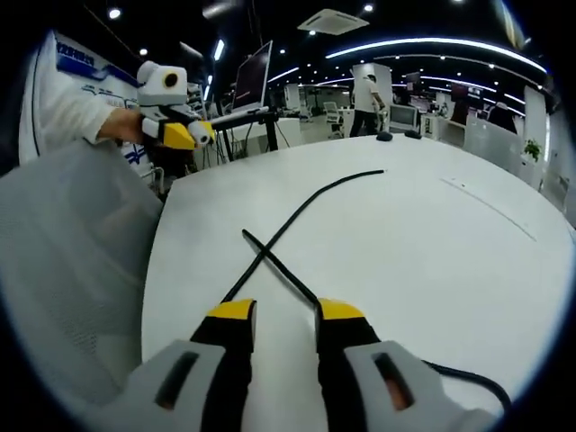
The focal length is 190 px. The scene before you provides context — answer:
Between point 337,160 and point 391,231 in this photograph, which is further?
point 337,160

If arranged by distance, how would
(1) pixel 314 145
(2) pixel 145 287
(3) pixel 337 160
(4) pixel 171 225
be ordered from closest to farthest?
(2) pixel 145 287
(4) pixel 171 225
(3) pixel 337 160
(1) pixel 314 145

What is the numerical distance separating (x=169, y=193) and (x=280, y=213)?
0.327 m

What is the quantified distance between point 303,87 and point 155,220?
6328 mm

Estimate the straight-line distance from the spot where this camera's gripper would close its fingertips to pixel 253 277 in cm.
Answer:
6.4

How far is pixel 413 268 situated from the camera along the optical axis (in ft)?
0.511

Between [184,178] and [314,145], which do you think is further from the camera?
[314,145]

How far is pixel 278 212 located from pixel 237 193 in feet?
0.389

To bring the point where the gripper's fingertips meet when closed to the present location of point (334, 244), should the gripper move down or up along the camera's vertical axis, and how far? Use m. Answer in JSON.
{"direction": "up", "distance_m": 0.032}

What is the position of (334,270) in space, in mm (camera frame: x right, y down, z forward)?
(44, 50, 173)

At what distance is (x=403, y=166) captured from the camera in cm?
39.5

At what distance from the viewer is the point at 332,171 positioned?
1.274 feet

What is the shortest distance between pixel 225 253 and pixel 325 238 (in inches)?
4.58

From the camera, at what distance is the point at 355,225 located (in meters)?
0.227

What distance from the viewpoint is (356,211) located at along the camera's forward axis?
0.831ft

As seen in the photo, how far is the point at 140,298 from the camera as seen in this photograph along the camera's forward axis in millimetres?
173

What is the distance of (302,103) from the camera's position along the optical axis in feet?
17.257

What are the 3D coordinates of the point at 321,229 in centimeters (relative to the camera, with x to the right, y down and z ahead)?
(4.0, 1.5, 22.7)

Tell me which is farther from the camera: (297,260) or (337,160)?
(337,160)

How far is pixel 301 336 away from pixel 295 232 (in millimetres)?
128

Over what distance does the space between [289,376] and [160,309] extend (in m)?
0.138

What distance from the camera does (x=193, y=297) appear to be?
15.7cm

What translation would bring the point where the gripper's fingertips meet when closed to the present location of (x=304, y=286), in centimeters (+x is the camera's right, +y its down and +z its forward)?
(1.0, -0.3, 3.0)

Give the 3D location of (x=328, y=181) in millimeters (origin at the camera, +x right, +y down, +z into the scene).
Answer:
(74, -68, 347)

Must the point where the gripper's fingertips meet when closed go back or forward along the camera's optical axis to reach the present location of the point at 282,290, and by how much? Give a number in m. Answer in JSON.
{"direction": "forward", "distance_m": 0.035}

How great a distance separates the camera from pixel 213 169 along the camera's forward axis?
514 millimetres

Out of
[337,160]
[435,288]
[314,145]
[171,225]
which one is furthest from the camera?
[314,145]
